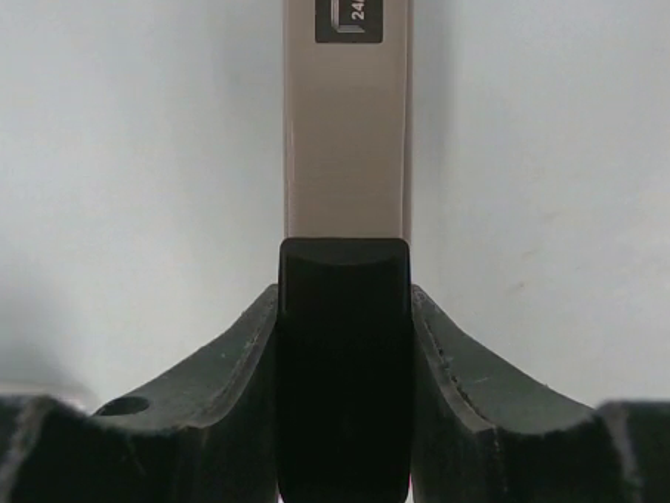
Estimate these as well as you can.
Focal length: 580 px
Input: The spot at (660, 323) or the spot at (357, 443), farther from camera?
Output: The spot at (660, 323).
Input: Estimate how far from the lens the spot at (508, 28) is.
Output: 18.4 cm.
Input: Figure out the depth difference between the spot at (37, 287) and the closer spot at (287, 376)
Output: 17.3 cm.
